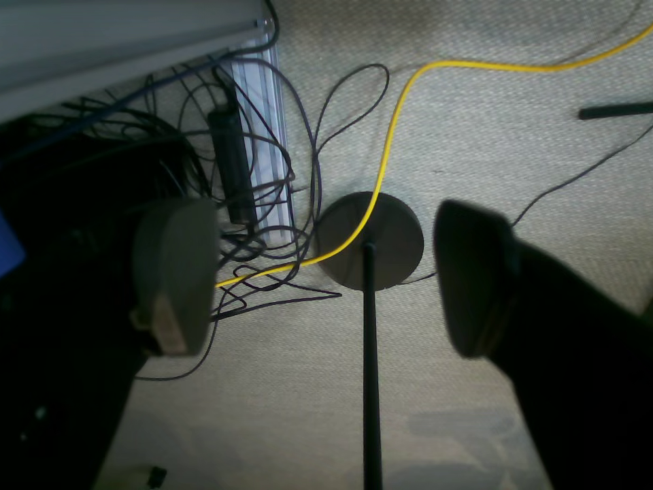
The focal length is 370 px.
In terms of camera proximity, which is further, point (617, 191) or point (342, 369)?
point (342, 369)

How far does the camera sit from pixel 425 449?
115.7 cm

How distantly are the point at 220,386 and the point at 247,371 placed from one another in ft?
0.38

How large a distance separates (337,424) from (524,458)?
0.59m

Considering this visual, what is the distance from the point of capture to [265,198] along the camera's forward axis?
0.64 m

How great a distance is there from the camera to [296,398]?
3.454ft

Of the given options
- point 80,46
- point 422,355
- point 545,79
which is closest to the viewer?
point 80,46

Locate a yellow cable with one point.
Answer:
(400, 102)

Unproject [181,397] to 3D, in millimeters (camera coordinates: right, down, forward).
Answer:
(-430, 449, 1095)

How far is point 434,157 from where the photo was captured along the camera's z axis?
0.62m

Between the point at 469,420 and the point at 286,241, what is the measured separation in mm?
770

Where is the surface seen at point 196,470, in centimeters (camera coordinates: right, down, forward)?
(-48.6, 84.4, 138.2)

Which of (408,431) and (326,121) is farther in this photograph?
(408,431)

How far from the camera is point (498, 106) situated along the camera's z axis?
0.56 metres

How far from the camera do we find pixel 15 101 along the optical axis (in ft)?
0.49

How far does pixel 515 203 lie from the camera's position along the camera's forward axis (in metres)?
0.66

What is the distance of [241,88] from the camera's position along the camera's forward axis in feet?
1.79

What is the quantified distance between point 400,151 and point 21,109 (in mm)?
534
